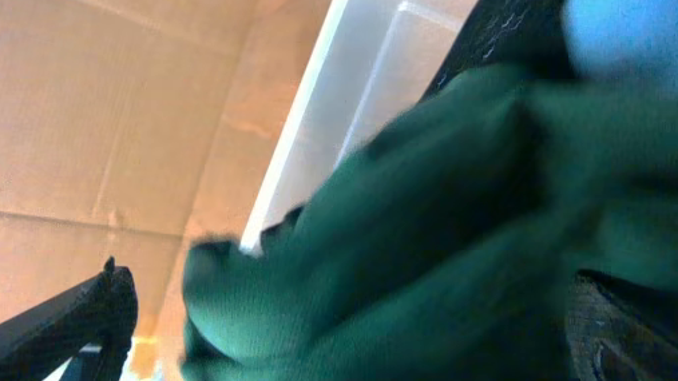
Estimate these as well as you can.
Operator: Along the gripper's forward direction, how far do the fingertips have left to the blue cloth @ (673, 14) in centimetres? Just the number.
Robot: 5
Operator: Say whether the arm needs to shift left or right to align with the blue cloth @ (673, 14).
Robot: right
Operator: image from the wrist: is it up or down to get on the blue cloth @ (673, 14)
Robot: up
